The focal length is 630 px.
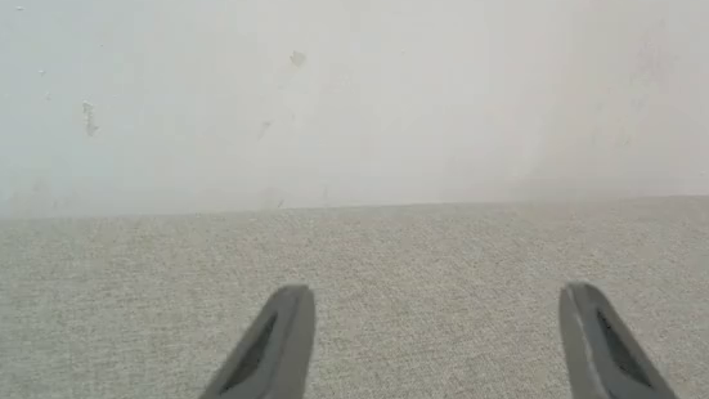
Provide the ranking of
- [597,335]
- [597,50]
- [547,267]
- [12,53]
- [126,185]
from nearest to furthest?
[597,335] < [547,267] < [12,53] < [126,185] < [597,50]

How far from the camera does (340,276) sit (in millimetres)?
275

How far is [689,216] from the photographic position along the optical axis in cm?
40.2

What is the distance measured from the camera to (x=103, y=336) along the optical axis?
22.3cm

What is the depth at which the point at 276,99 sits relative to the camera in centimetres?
44.7

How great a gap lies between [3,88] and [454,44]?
0.927 feet

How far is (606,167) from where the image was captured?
56.5cm

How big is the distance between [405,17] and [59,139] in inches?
9.14

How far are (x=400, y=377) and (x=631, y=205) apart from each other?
261 millimetres

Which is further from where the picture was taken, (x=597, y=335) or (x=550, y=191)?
(x=550, y=191)

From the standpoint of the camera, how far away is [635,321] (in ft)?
0.87

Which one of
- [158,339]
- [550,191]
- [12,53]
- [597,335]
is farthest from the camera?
[550,191]

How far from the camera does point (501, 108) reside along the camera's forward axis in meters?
0.50

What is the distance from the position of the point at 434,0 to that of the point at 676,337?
0.28 m

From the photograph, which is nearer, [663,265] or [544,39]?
[663,265]

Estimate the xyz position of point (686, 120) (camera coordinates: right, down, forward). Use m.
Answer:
(0.313, -0.077, 0.564)

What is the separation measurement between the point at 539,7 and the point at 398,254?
264 millimetres

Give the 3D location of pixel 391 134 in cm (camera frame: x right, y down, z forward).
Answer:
(2.9, -4.8, 48.4)

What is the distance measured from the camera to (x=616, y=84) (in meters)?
0.52

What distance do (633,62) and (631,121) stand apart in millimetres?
57

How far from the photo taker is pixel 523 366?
8.99 inches

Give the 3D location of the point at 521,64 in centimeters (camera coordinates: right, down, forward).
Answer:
(13.0, -10.4, 48.6)

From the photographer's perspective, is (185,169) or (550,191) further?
(550,191)
